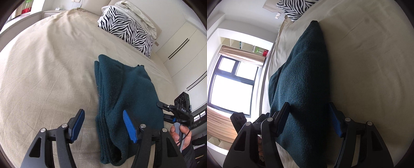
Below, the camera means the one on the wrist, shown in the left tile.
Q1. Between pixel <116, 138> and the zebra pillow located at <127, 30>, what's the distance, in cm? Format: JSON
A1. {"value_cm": 72.3}

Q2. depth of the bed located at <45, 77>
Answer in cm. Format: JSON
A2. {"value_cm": 12.7}

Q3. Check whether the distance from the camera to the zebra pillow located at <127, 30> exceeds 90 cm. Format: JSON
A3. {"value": false}

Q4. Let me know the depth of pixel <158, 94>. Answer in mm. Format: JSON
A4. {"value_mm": 354}

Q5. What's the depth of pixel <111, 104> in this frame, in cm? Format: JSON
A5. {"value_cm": 14.8}

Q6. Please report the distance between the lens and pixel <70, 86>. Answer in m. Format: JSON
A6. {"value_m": 0.148}

